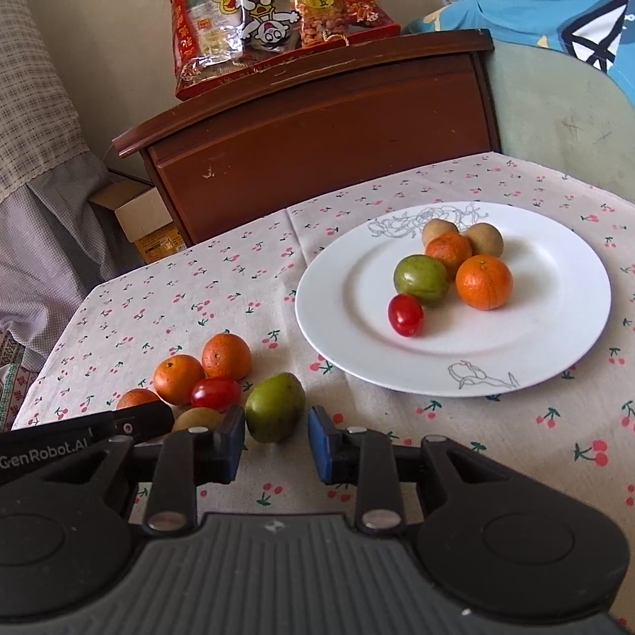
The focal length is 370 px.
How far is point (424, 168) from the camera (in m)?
0.377
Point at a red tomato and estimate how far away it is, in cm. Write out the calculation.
Position in the image: (216, 393)
Endpoints: (193, 389), (240, 397)
Span in the image = sqrt((240 - 193)**2 + (397 - 389)**2) = 48 px
Physical span ~ 2.6 cm
Depth = focal length * physical span / span in the image = 370 * 2.6 / 48 = 20.0 cm
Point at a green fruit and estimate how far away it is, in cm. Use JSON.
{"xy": [275, 407], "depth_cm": 14.3}
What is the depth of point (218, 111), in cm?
35.3
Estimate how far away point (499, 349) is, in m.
0.151
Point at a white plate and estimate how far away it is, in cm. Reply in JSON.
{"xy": [561, 337], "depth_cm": 13.3}
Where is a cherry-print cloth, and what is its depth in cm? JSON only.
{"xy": [190, 302], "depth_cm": 31.6}
